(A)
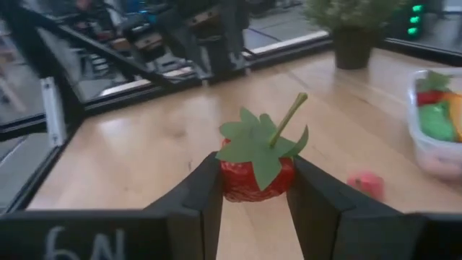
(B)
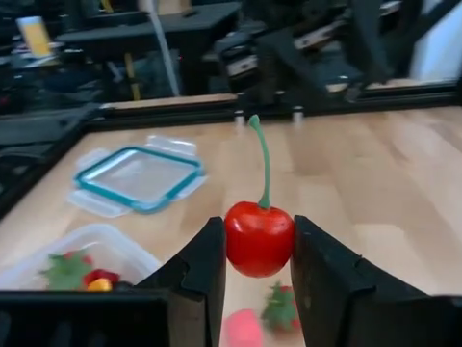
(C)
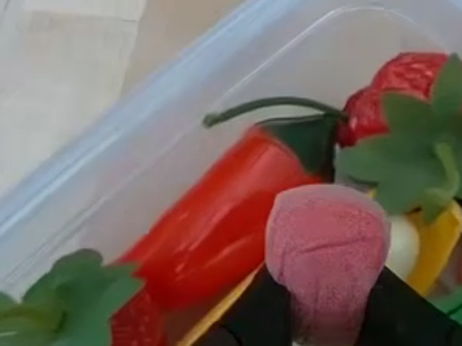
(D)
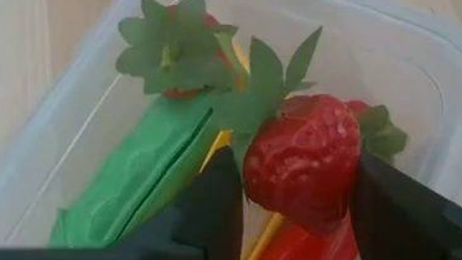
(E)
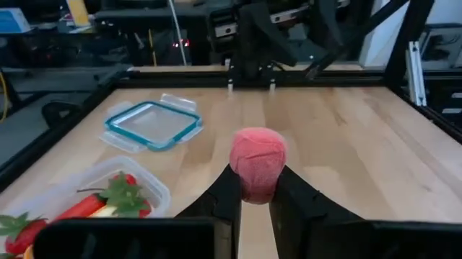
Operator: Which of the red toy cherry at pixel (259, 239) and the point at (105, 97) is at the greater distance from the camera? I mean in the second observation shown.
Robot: The point at (105, 97).
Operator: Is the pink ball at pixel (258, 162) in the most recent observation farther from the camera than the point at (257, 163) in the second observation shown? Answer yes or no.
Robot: No.
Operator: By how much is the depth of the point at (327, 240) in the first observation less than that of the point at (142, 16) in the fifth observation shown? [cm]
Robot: 78.7 cm.
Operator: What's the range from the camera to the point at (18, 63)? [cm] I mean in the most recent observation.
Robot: 309.7 cm.
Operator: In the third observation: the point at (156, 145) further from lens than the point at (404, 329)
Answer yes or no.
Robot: Yes.
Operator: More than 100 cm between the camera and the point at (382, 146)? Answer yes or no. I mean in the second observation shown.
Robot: No.
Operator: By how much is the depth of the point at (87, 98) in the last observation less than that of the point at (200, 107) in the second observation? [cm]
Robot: 11.4 cm.
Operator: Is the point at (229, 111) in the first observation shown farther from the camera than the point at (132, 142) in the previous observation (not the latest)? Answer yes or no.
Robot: Yes.
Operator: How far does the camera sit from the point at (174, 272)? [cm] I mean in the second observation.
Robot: 6.6 cm.
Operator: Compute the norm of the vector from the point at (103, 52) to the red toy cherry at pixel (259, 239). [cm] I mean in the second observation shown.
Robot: 98.6 cm.
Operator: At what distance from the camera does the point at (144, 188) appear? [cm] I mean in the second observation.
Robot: 41.7 cm.
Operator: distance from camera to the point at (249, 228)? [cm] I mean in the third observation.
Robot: 12.2 cm.
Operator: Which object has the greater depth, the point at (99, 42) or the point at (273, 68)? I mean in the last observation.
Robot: The point at (99, 42).
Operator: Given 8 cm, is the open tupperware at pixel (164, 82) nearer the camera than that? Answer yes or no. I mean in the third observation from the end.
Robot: No.
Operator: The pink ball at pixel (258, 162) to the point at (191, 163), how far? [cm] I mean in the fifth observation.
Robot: 29.2 cm.
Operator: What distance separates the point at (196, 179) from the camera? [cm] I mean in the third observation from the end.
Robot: 13.2 cm.
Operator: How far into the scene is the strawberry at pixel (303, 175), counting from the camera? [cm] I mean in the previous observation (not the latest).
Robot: 8.7 cm.
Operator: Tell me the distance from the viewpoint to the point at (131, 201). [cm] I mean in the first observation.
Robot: 29.3 cm.
